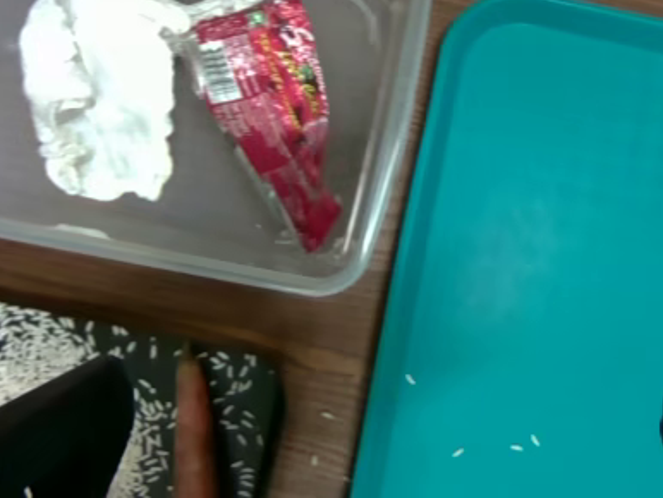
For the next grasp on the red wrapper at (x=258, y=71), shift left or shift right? left
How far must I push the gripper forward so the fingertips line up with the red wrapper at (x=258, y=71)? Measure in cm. 22.3
